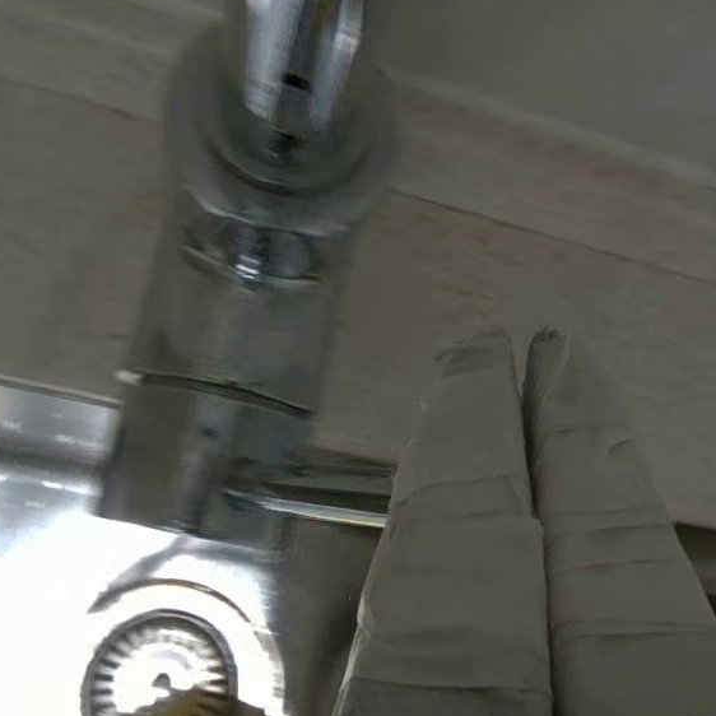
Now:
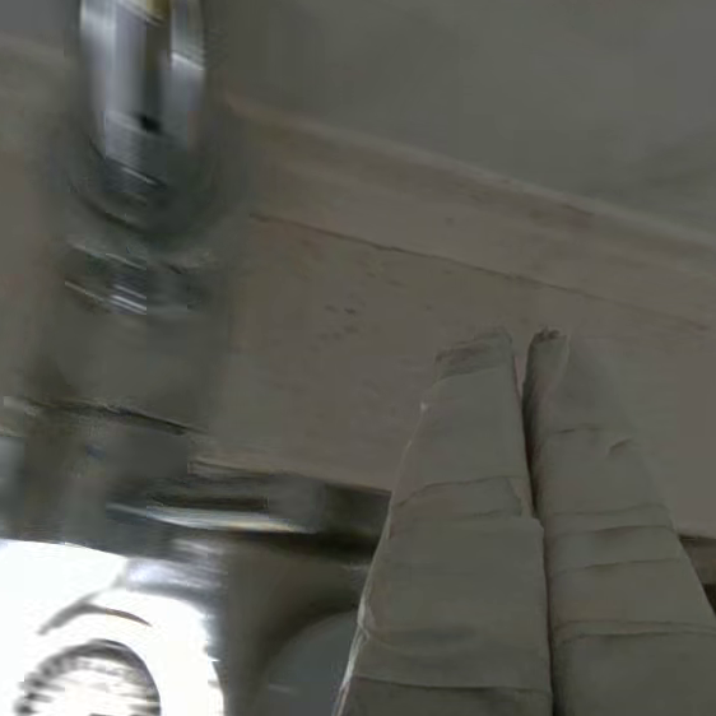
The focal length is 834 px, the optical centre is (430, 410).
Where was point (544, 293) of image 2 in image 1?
[669, 280]
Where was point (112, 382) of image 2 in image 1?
[229, 357]
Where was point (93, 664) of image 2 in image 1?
[172, 636]
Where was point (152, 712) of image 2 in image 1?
[225, 687]
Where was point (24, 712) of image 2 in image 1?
[98, 679]
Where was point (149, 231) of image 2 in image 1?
[281, 197]
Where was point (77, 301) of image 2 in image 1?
[198, 268]
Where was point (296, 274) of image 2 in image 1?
[409, 248]
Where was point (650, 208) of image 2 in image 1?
out of view
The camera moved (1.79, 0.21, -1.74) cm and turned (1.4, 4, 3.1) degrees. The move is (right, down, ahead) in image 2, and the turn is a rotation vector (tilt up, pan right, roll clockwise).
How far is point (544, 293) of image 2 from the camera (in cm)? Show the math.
Match in image 1: (669, 280)
Lens distortion: small
With the camera's turn undone = (669, 280) rotated by (-1.4, -4, -3.1) degrees = (600, 292)
Parallax in x = 600 - 544 = 56 px
Pixels from centre = 600 - 430 = 170 px
Depth = (focal length · move right - pixels from centre · move ahead) / parallax = (834 · 1.79 - 170 · (-1.74)) / 56 = (1492.86 - (-295.8)) / 56 = 1788.66 / 56 = 31.9 cm
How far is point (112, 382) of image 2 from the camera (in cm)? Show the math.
Match in image 1: (229, 357)
Lens distortion: small
With the camera's turn undone = (229, 357) rotated by (-1.4, -4, -3.1) degrees = (164, 389)
Parallax in x = 164 - 112 = 52 px
Pixels from centre = 164 - 430 = -266 px
Depth = (focal length · move right - pixels from centre · move ahead) / parallax = (834 · 1.79 - (-266) · (-1.74)) / 52 = (1492.86 - 462.84) / 52 = 1030.02 / 52 = 19.8 cm
